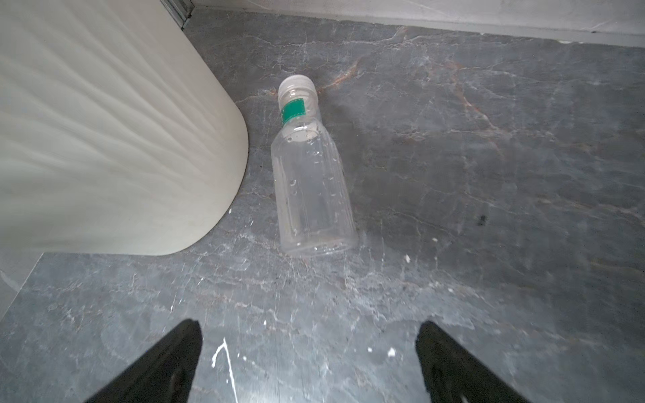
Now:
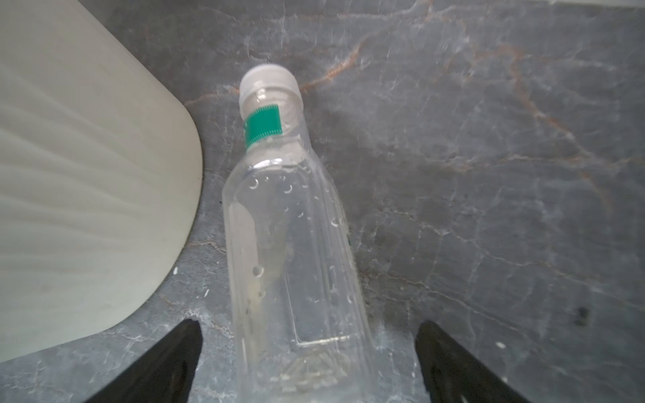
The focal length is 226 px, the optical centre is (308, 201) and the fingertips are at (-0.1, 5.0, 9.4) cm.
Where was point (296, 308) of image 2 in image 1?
[313, 201]
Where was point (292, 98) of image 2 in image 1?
[311, 95]
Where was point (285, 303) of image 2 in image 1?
[307, 199]
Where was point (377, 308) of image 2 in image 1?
[362, 224]
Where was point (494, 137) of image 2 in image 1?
[440, 119]
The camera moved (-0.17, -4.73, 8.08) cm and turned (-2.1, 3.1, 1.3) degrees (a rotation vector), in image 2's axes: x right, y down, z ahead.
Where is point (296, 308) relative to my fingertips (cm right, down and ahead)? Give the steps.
In image 1: (313, 201)
Lens distortion: small
With the camera's turn undone = (313, 201) rotated by (2.1, -3.1, -1.3) degrees = (301, 193)
Shift in y = 193 − 308 = -115 px
Pixels from centre = 193 − 201 = -8 px
Depth = (focal length × move down − pixels from centre × move ahead) ÷ shift = (226 × (-4.73) − (-8) × 8.08) ÷ (-115) = (-1068.98 − (-64.64)) ÷ (-115) = -1004.34 ÷ (-115) = 8.7 cm
Right of the camera ≈ -0.5 cm
Down from the camera ≈ 3.9 cm
Offset = (right, down, depth) − fingertips = (-0.5, 3.9, 8.7) − (-0.1, 5.0, 9.4) = (-0.4, -1.1, -0.7) cm
Between the fingers? maybe
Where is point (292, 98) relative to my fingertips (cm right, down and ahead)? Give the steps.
In image 1: (311, 95)
Lens distortion: small, but non-square pixels can throw off triangulation
Depth ≈ 13.4 cm
Right of the camera ≈ -1.0 cm
Down from the camera ≈ -5.7 cm
Offset = (right, down, depth) − fingertips = (-1.0, -5.7, 13.4) − (-0.1, 5.0, 9.4) = (-0.9, -10.7, 4.0) cm
Between the fingers? no
